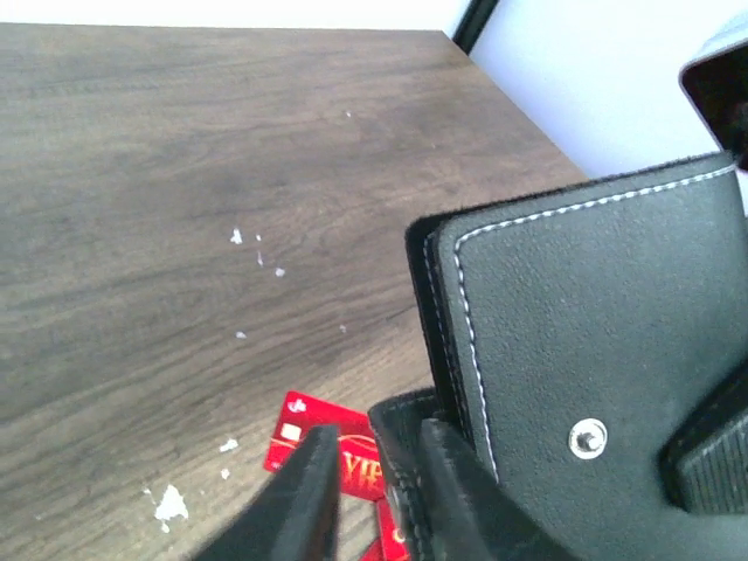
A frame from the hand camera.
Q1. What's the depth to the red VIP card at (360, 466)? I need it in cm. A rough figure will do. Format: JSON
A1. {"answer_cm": 29}

